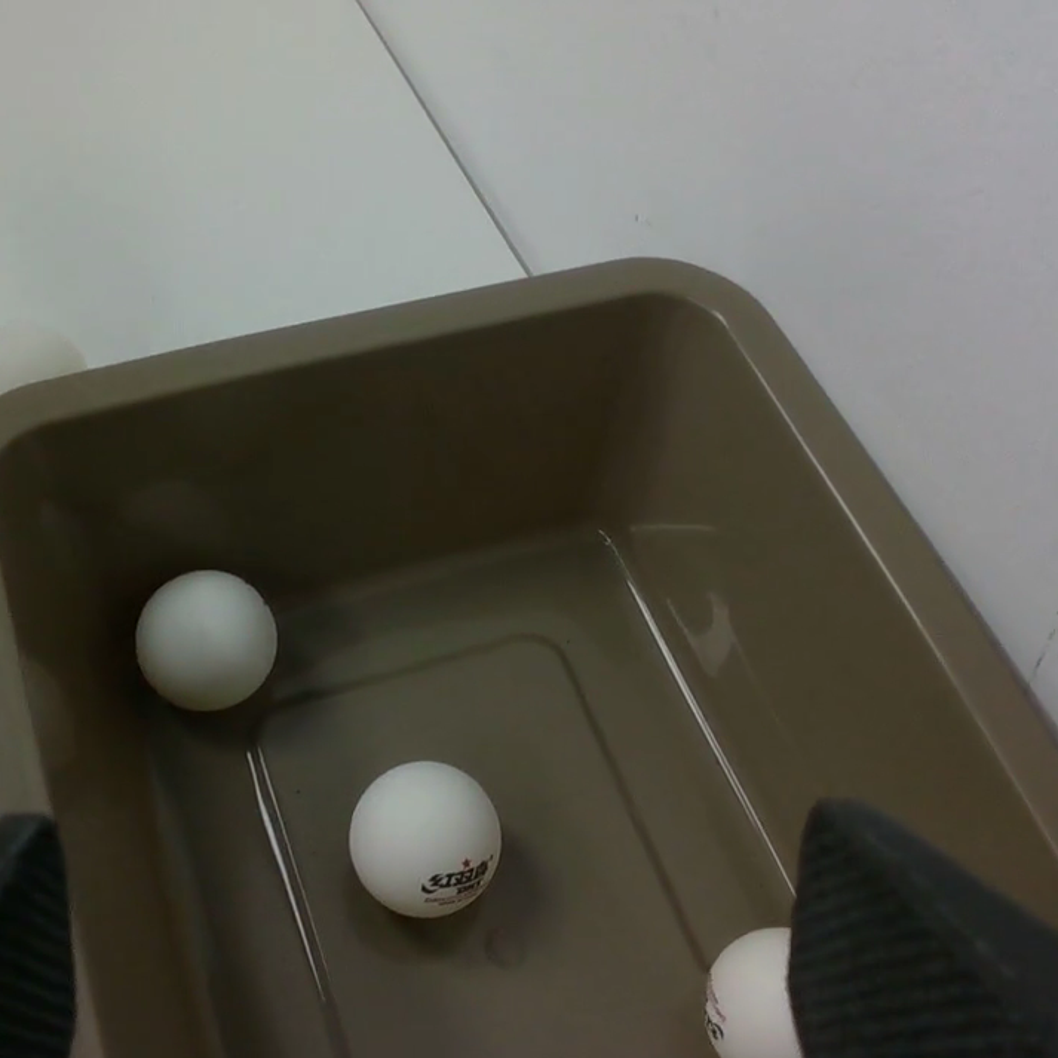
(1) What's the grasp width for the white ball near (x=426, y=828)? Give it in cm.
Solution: 3.8 cm
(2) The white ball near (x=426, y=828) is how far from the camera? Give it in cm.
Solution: 33.1 cm
